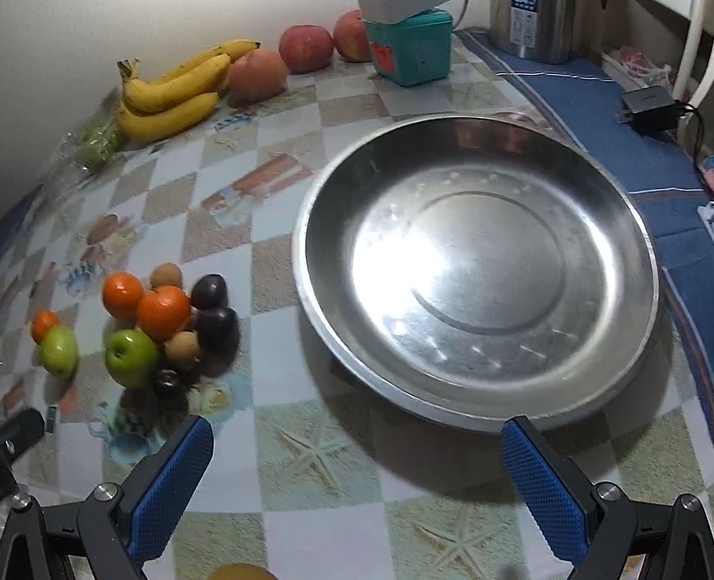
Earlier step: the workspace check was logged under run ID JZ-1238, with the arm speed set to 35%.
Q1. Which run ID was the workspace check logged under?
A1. JZ-1238

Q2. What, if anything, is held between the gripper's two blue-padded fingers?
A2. Nothing

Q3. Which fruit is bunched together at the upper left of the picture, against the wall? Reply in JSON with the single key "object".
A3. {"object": "bananas"}

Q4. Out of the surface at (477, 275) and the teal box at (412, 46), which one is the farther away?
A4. Given the surface at (477, 275) and the teal box at (412, 46), the farther one from the lens is the teal box at (412, 46).

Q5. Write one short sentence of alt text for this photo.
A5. A gripper with blue pads reaches over a checked tablecloth set with a large metal pan and assorted fruit.

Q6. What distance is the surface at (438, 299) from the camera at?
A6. The surface at (438, 299) is at a depth of 20.4 cm.

